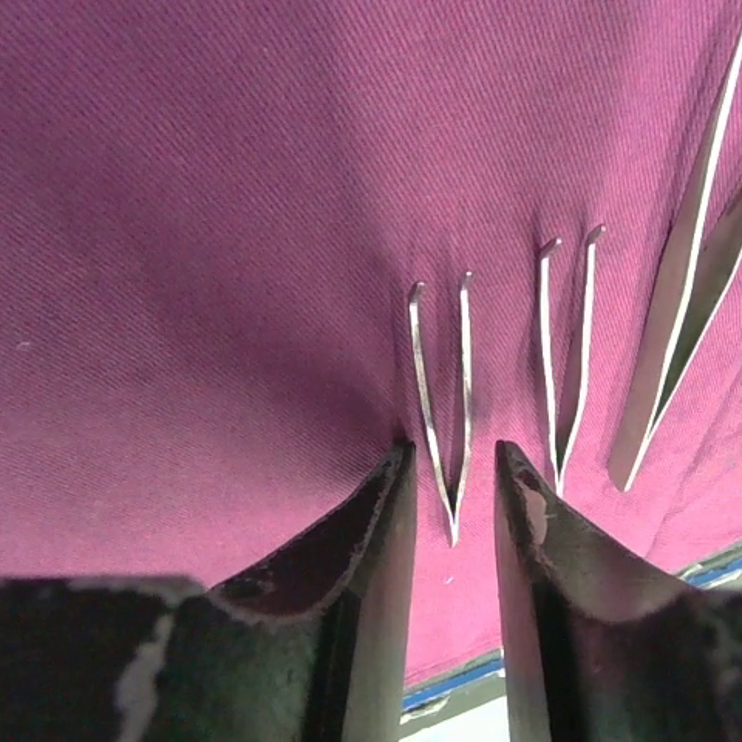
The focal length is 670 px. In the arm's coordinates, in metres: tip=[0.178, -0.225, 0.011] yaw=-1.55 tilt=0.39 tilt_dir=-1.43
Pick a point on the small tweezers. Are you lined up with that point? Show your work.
Small tweezers: pixel (466, 387)
Where the gripper would land: (451, 456)
Gap right in the picture ≈ 0.002 m
Gap up in the picture ≈ 0.023 m
Picture right, in the arm's axes = (cos(yaw), sin(yaw)) = (cos(-1.55), sin(-1.55)) = (0.021, -1.000)
Picture up, in the arm's axes = (-sin(yaw), cos(yaw)) = (1.000, 0.021)
Move = gap right × picture right + gap up × picture up = 0.002 × (0.021, -1.000) + 0.023 × (1.000, 0.021) = (0.023, -0.002) m
New position = tip + move = (0.178, -0.225) + (0.023, -0.002) = (0.201, -0.227) m
Length of the move = √(0.023² + (-0.002)²) = 0.023 m
Lined up (within 0.02 m)? 0.023 ≥ 0.02, so no
